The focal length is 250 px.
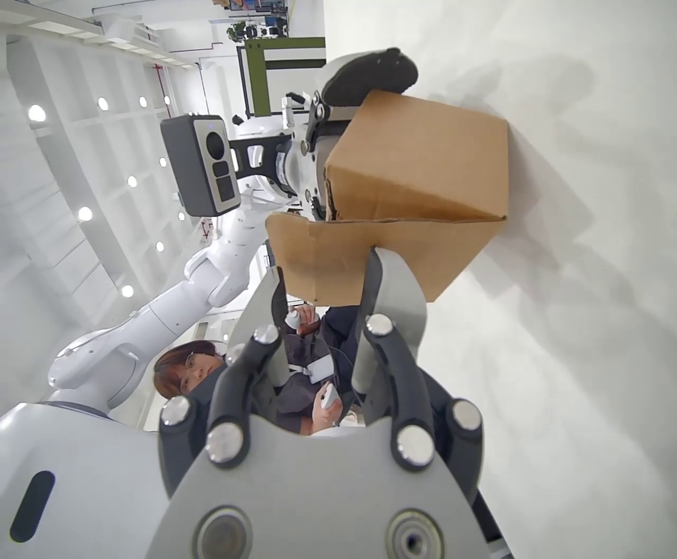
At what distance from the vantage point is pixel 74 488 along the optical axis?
0.248 m

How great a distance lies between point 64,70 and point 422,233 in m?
6.416

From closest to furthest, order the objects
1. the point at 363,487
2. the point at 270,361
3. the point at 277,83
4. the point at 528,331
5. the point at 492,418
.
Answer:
the point at 363,487 < the point at 270,361 < the point at 528,331 < the point at 492,418 < the point at 277,83

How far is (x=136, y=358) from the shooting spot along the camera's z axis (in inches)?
18.66

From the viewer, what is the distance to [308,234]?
0.355ft

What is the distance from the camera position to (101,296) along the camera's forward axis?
4.269m

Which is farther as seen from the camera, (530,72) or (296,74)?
(296,74)

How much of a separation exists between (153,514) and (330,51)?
2.341ft

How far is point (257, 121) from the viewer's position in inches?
11.78

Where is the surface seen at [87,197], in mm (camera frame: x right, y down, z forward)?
(-4141, -1241, 4160)

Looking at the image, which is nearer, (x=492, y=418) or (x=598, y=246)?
(x=598, y=246)

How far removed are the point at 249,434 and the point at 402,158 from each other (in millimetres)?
126

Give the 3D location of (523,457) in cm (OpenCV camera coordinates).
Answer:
(13.4, 12.9, 15.7)

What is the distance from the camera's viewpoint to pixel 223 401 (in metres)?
0.065

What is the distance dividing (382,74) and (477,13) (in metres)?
0.072

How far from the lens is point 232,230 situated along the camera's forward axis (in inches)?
14.95

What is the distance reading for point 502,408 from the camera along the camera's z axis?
173 millimetres

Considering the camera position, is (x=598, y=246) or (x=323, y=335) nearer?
(x=598, y=246)

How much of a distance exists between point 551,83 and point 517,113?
0.071 feet

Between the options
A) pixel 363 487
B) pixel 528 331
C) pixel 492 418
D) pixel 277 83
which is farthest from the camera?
pixel 277 83

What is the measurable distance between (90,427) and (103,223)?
5599 mm

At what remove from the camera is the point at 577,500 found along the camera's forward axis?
117 millimetres

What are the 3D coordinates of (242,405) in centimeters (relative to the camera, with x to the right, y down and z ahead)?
(-2.2, 3.5, 6.5)
